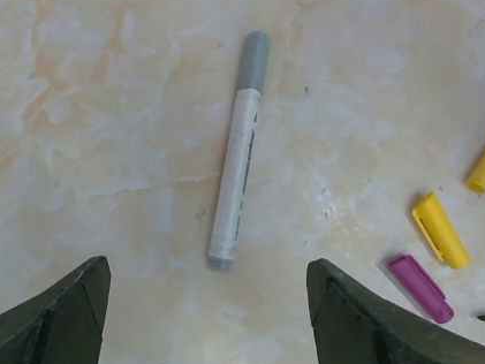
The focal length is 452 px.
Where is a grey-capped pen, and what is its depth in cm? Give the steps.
Location: (236, 167)
Edges: (218, 269), (258, 31)
Apparent span = √((258 - 218)² + (269 - 31)²) = 241 px
Physical span ≈ 12.4 cm
Distance = focal length × physical span / apparent span = 452 × 12.4 / 241 = 23.3 cm
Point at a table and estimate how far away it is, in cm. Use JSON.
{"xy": [6, 109], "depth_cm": 22.5}
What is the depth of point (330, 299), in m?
0.120
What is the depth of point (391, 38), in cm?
24.4
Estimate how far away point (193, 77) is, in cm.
23.4
